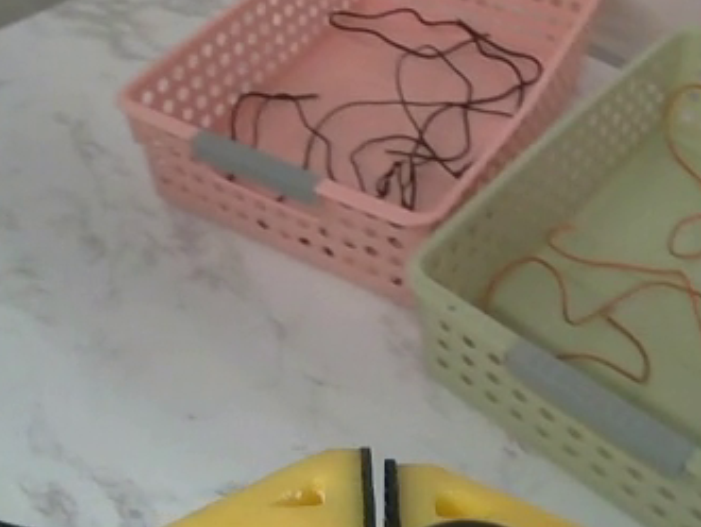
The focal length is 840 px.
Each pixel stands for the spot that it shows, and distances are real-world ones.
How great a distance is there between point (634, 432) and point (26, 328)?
1.073 feet

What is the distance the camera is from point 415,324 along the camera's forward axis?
469mm

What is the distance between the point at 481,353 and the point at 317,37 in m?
0.341

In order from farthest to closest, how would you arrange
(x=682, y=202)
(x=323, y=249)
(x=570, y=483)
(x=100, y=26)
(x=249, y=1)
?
(x=100, y=26)
(x=249, y=1)
(x=682, y=202)
(x=323, y=249)
(x=570, y=483)

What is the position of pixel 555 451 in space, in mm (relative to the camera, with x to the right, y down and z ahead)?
(96, 87, 396)

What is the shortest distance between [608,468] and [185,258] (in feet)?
0.880

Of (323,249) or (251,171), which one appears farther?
(323,249)

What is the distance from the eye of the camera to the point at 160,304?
0.484m

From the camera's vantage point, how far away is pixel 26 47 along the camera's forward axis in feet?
2.206

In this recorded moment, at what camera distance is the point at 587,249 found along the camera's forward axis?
0.494 metres

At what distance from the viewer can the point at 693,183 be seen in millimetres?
530

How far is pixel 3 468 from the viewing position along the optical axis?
0.417m

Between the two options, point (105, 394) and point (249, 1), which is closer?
point (105, 394)

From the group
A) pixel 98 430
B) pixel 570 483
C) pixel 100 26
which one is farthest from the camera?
pixel 100 26

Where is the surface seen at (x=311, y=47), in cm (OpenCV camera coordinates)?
(-3.0, -16.6, 63.4)

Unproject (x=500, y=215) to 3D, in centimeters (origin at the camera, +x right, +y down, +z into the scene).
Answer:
(7.8, -2.5, 43.5)

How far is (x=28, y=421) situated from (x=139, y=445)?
0.196 feet

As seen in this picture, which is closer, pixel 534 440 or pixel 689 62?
pixel 534 440

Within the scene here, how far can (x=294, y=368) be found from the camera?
0.451 meters

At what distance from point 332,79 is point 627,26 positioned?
0.788 ft

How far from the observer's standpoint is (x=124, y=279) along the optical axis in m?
0.498

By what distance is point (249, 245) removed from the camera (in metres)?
0.513

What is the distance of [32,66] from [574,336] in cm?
46.3
